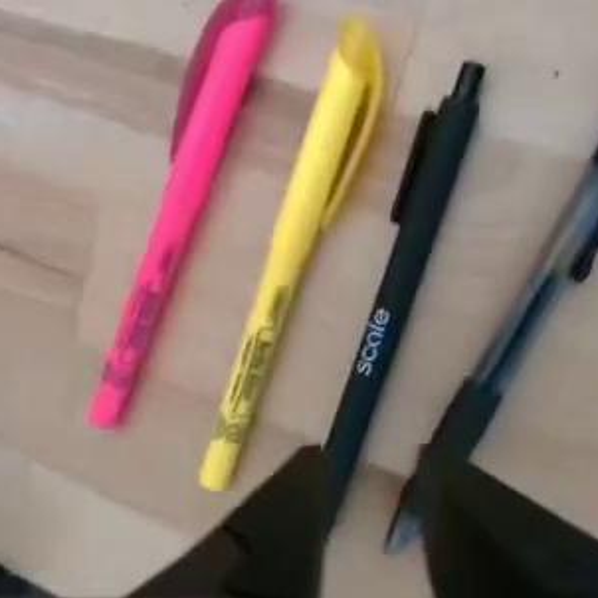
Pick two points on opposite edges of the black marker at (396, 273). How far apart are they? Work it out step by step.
Actual span ~ 11.2 cm
Endpoints: (332, 468), (467, 62)
Span in pixels = sqrt((467 - 332)**2 + (468 - 62)**2) = 428 px
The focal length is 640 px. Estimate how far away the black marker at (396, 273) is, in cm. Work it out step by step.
Distance = focal length * actual span / span in pixels = 640 * 11.2 / 428 = 16.7 cm
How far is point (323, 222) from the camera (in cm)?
17.5
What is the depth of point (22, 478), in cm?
22.1
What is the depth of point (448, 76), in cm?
16.6
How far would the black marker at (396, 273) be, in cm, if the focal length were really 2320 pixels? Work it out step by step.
Distance = focal length * actual span / span in pixels = 2320 * 11.2 / 428 = 60.7 cm
